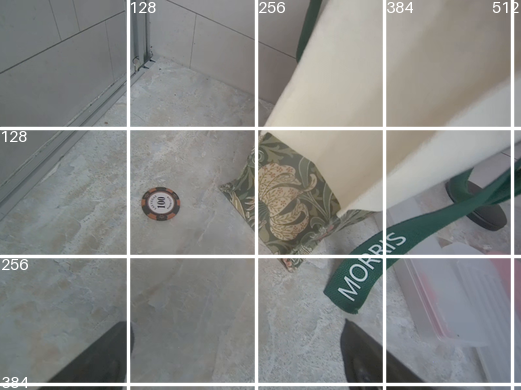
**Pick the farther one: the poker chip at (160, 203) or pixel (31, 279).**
poker chip at (160, 203)

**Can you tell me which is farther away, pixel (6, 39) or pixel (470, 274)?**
pixel (470, 274)

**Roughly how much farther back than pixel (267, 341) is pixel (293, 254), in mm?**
43

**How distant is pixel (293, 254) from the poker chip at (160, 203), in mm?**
147

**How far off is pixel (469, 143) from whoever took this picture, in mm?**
141

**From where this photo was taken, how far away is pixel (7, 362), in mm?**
117

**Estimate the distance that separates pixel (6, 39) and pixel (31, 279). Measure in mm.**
218

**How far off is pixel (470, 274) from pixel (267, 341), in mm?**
324

